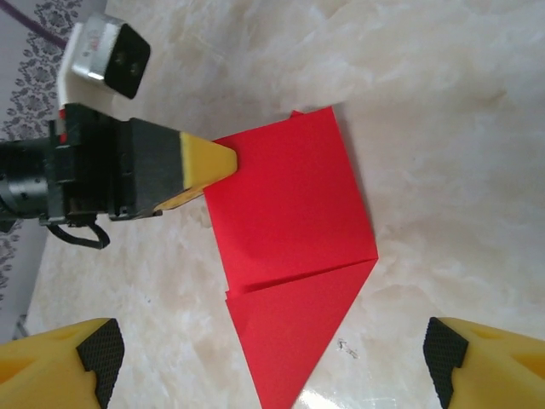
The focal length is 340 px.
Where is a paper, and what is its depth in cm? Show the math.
Position in the image: (294, 233)
Endpoints: (255, 129), (325, 347)
Size in pixels = √((325 - 255)² + (347 - 129)²) = 229 px
Physical size ≈ 14.5 cm
Distance from the camera = focal length · physical size / size in pixels = 340 · 14.5 / 229 = 21.5 cm
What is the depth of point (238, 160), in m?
0.23
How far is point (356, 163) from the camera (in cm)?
21.2
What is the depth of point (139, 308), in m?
0.36
